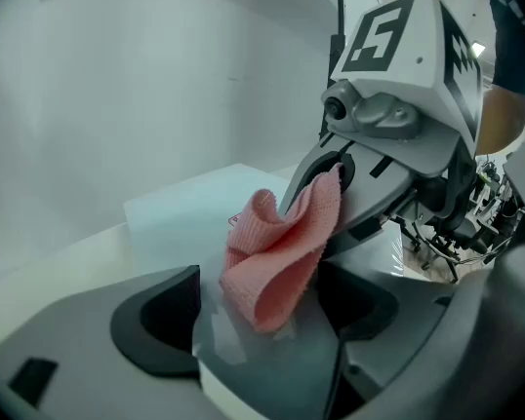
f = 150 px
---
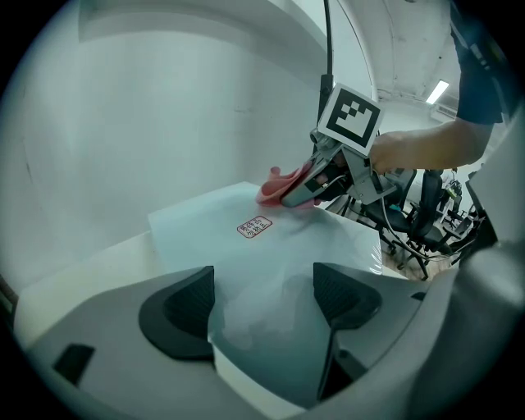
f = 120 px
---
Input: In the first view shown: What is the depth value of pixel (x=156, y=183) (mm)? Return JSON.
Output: {"result_mm": 387}
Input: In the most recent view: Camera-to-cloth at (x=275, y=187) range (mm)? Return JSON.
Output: {"result_mm": 180}
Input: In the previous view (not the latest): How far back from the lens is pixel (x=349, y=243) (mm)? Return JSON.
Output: {"result_mm": 98}
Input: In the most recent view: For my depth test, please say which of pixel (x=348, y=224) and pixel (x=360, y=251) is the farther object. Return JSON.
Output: {"result": "pixel (x=348, y=224)"}
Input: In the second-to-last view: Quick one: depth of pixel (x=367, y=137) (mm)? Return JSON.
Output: {"result_mm": 88}
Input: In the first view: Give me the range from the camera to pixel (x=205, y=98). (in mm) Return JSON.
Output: {"result_mm": 358}
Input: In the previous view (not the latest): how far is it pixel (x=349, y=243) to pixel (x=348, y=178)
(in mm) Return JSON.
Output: {"result_mm": 46}
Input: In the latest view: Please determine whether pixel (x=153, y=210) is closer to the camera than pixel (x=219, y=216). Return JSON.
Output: {"result": false}
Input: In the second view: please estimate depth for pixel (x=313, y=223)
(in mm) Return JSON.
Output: {"result_mm": 149}
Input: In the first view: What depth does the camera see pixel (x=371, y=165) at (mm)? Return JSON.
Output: {"result_mm": 83}
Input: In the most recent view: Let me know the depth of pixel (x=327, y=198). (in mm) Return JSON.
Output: {"result_mm": 201}
